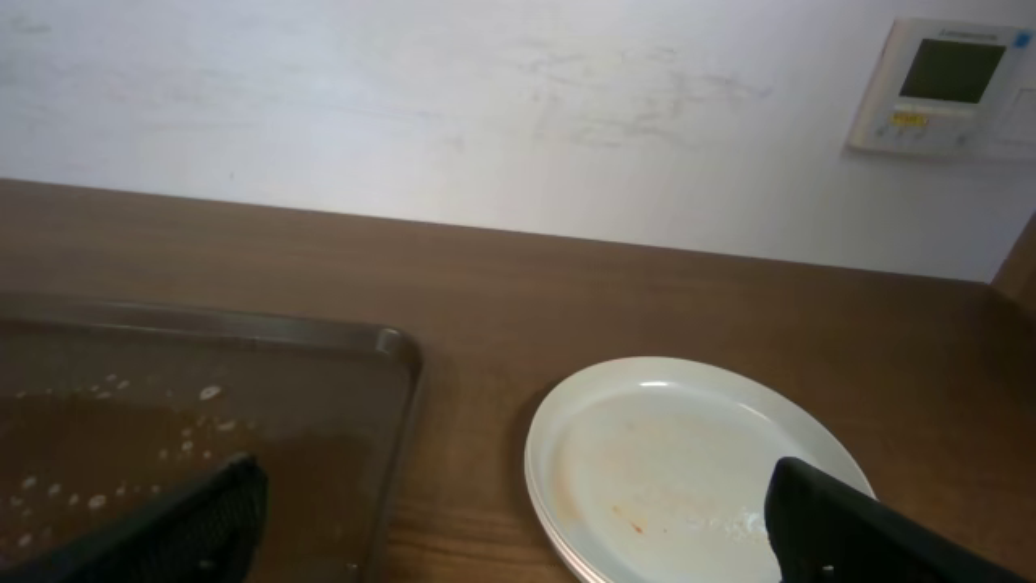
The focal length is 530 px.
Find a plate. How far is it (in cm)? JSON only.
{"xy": [664, 434], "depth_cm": 33.2}
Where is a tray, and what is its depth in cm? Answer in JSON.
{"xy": [149, 389], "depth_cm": 33.8}
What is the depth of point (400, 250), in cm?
55.5
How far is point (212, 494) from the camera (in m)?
0.079
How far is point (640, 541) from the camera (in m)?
0.269
